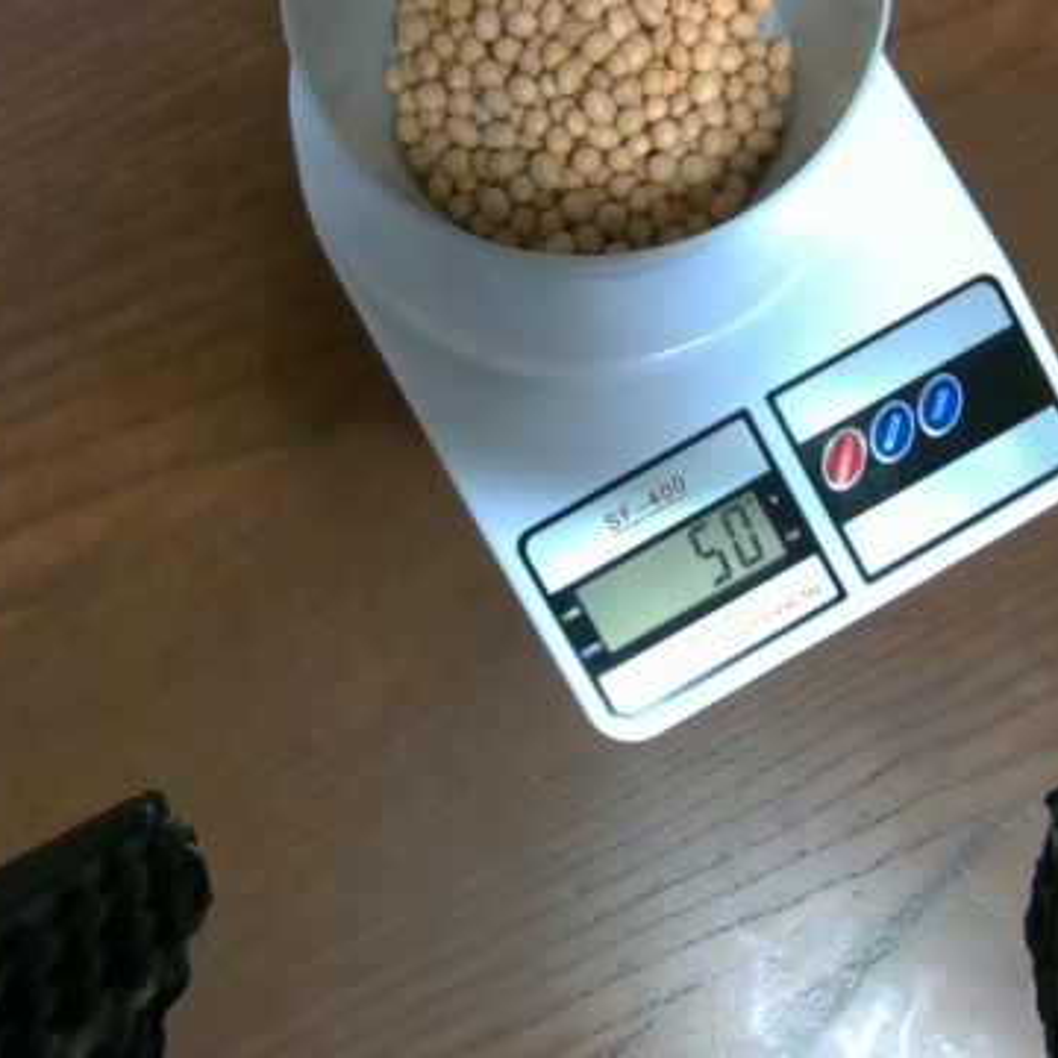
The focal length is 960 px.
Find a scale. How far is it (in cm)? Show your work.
Pixel: (750, 421)
Endpoints: (427, 430), (938, 146)
Size in the image = sqrt((938 - 427)**2 + (430 - 146)**2) = 585 px
Physical size ~ 15.1 cm
Depth = focal length * physical size / size in the image = 960 * 15.1 / 585 = 24.8 cm
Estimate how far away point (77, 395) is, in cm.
26.3
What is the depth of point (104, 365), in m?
0.263
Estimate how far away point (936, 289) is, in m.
0.245
